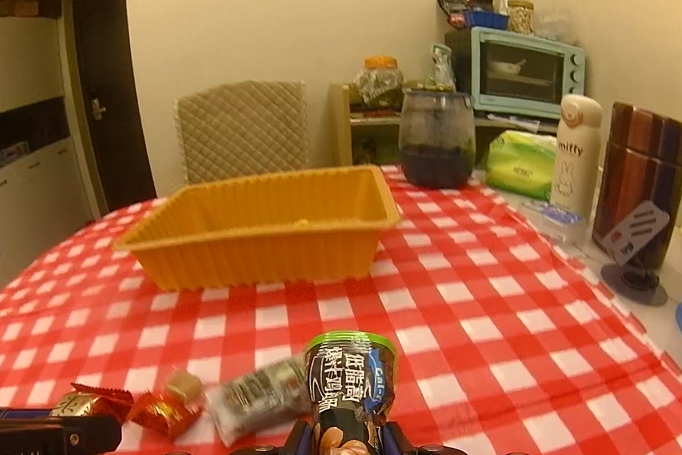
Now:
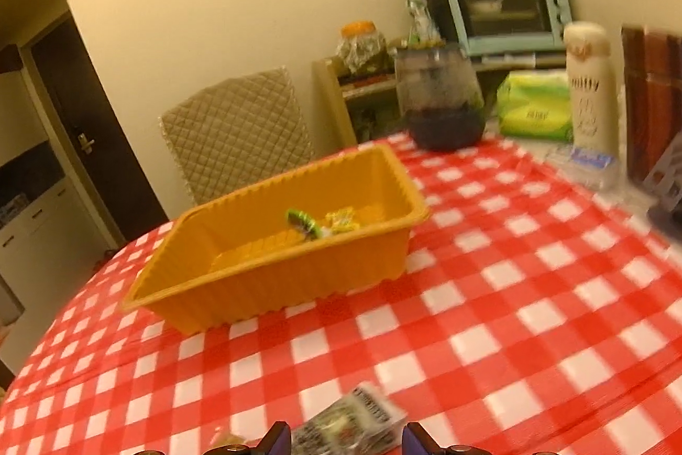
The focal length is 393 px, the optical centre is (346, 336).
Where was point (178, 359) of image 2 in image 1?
[150, 309]
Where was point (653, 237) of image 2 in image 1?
[601, 287]
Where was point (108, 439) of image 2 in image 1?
[69, 365]
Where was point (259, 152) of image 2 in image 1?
[259, 157]
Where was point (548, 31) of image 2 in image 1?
[557, 101]
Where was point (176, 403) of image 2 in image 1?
[140, 344]
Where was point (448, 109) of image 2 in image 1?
[442, 149]
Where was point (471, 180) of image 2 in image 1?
[447, 215]
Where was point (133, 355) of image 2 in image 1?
[108, 299]
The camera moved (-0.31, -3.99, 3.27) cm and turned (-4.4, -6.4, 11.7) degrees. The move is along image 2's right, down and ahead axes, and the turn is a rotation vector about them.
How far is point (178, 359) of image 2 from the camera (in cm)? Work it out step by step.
Same point in image 1: (150, 309)
Lens distortion: too large to triangulate
Depth ≈ 33.9 cm
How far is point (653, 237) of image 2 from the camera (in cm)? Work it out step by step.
Same point in image 1: (601, 287)
Lens distortion: too large to triangulate
Depth ≈ 26.9 cm
